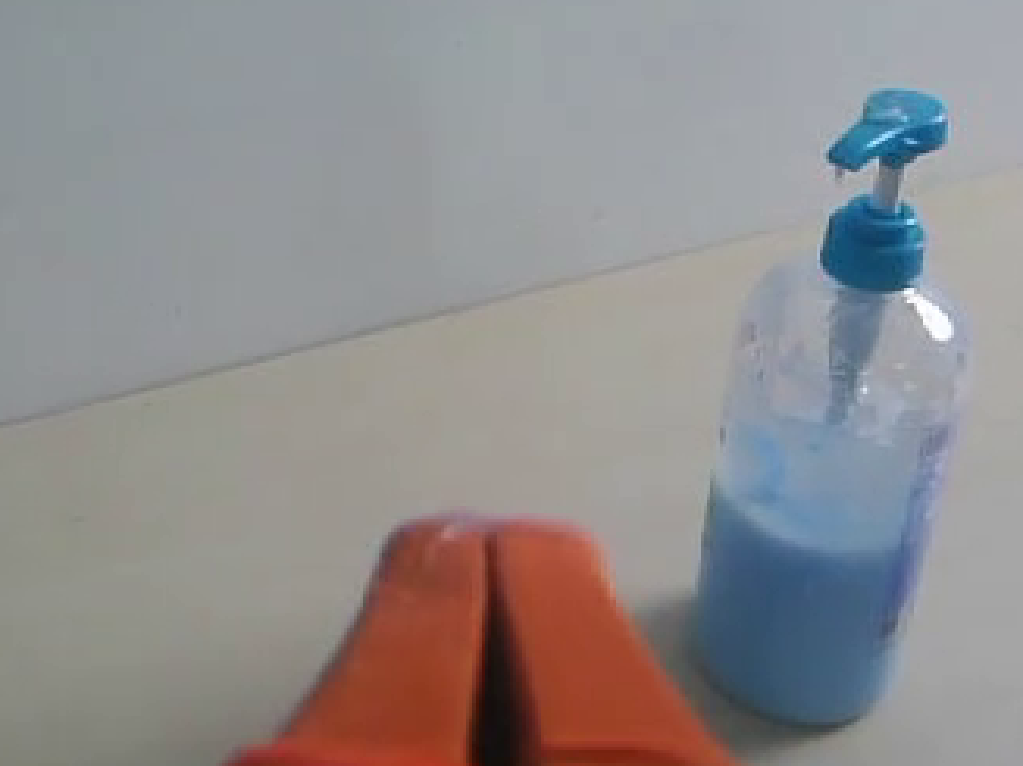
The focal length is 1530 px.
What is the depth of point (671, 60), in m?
0.840
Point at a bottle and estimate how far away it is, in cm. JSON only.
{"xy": [836, 464], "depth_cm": 54.7}
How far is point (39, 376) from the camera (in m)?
0.750
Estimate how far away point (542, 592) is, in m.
0.104
